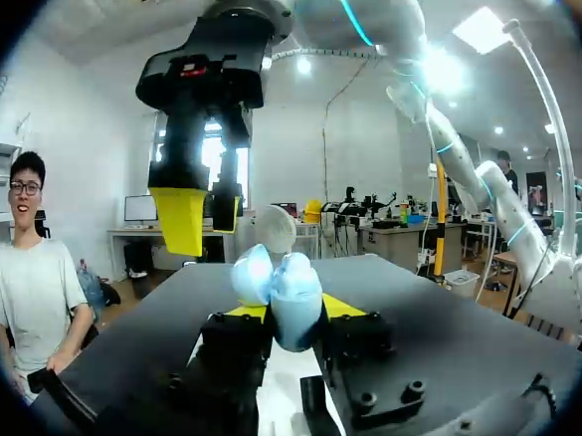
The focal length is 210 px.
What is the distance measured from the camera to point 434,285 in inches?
15.29

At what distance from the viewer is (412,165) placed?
2.877 m

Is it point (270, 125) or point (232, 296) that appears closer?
point (232, 296)

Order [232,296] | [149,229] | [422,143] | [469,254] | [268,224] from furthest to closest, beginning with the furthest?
[422,143] → [469,254] → [149,229] → [268,224] → [232,296]

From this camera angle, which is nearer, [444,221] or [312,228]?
[444,221]

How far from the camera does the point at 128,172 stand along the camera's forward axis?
7.731ft

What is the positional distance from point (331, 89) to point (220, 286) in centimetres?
319.6

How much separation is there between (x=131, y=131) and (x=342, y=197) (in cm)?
334.7

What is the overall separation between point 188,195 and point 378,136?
3305 mm

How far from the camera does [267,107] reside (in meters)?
2.768

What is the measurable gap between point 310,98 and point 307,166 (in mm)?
1085

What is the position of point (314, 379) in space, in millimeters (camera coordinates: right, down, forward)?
(20, 138, 139)

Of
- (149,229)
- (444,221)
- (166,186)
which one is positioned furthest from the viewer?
(149,229)

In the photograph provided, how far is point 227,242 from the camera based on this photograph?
2.123 metres

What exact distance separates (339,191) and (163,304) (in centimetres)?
271.6

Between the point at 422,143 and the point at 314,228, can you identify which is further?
the point at 422,143

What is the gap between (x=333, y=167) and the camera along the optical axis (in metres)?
2.823

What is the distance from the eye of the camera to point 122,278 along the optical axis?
2.131 m

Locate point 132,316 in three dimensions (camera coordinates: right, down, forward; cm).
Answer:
(-29.9, 18.5, 27.8)

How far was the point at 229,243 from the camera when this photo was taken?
2.240 m

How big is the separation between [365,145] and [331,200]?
3.233 ft

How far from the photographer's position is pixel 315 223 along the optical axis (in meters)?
2.261

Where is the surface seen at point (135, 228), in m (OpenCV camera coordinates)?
(-1.866, 0.129, 2.011)
